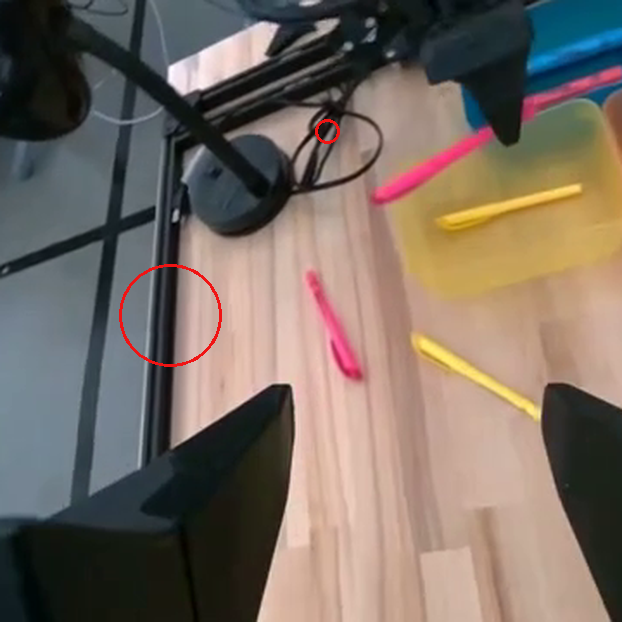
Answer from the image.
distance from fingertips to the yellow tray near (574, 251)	38.7 centimeters
